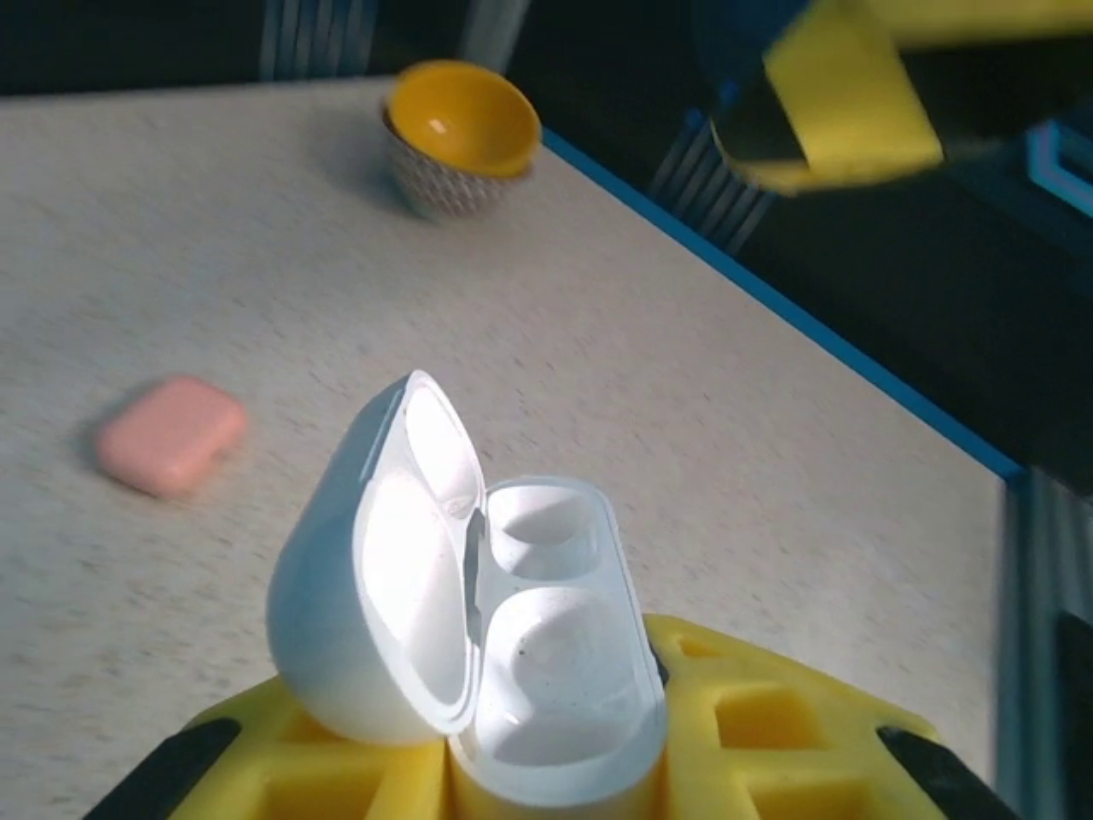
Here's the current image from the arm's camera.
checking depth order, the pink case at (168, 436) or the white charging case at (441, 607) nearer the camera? The white charging case.
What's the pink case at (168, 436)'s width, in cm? 5.7 centimetres.
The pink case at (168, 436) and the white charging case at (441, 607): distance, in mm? 265 millimetres.
